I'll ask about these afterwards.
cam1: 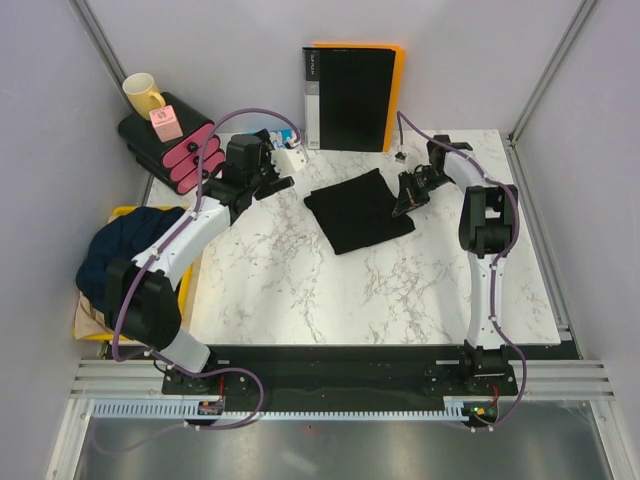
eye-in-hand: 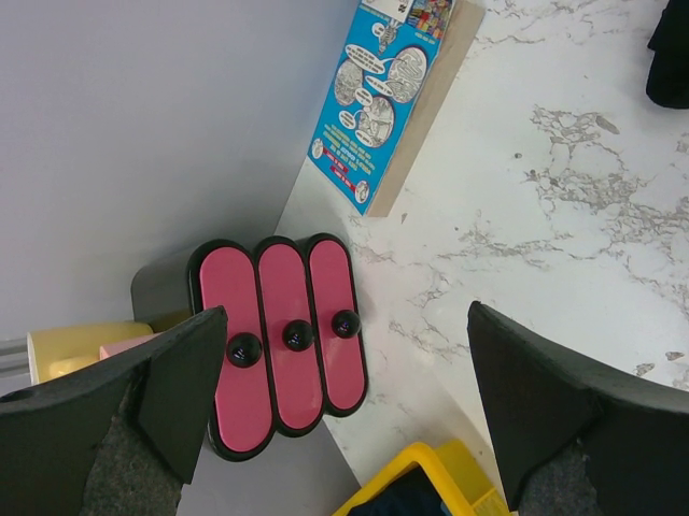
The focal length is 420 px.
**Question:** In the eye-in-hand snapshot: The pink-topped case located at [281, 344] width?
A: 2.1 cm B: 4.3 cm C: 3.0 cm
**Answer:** B

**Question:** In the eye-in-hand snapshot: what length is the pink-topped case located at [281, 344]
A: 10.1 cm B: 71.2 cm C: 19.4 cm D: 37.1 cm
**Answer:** C

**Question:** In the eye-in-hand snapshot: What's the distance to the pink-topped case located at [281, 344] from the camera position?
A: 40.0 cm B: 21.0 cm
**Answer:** A

